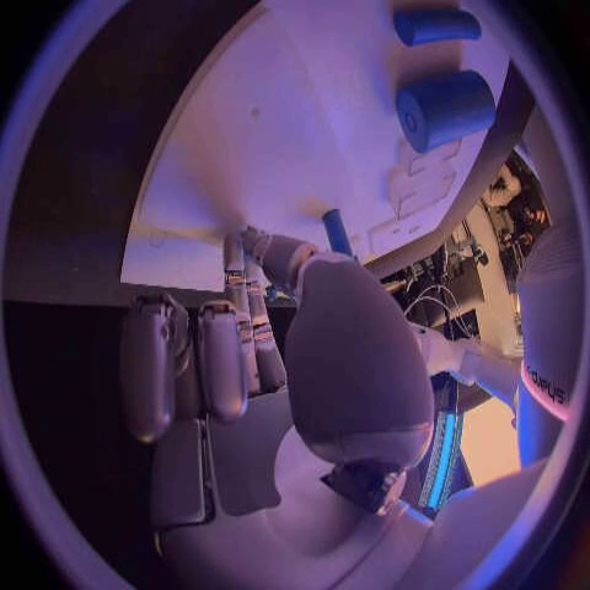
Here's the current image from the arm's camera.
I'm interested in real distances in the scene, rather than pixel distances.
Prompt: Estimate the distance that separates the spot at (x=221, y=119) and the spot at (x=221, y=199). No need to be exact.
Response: 0.04 metres

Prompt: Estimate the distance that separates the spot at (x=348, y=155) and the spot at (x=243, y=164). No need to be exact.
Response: 0.07 metres

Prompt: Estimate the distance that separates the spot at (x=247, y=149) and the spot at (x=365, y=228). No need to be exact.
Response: 0.17 metres

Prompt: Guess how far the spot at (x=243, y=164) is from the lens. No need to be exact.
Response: 0.08 metres

